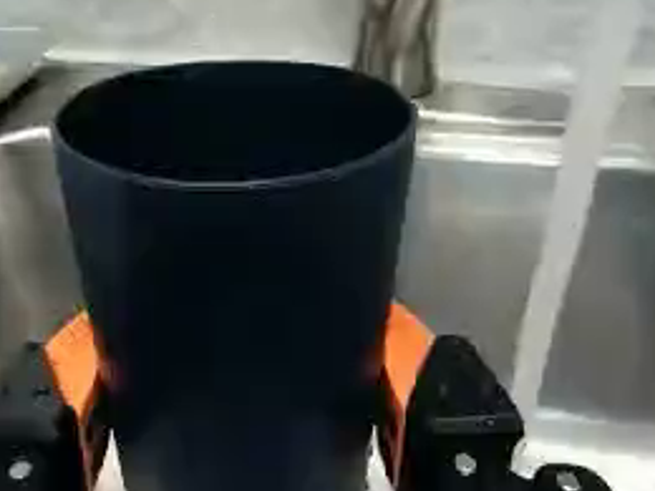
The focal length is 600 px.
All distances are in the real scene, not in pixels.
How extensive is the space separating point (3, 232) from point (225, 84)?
27.7cm

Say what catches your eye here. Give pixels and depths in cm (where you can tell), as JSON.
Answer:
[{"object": "cup", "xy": [238, 338]}, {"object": "stream", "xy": [593, 137], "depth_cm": 17.5}]

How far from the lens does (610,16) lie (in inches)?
6.36

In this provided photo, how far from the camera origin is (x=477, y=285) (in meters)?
0.403

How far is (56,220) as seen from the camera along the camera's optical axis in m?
0.392

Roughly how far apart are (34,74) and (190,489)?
0.382 meters

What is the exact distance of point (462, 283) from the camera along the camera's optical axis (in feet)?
1.320

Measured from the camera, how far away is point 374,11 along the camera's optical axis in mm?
349

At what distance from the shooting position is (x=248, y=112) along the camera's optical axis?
16.5 cm

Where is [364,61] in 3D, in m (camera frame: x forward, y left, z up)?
(0.371, -0.021, 0.113)

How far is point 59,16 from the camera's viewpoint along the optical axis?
1.486 ft

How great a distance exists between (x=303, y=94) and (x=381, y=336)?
2.62 inches

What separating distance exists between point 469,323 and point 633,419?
12.1cm

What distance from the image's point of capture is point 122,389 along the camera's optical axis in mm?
116

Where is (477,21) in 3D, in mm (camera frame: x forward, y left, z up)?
(443, -105, 161)
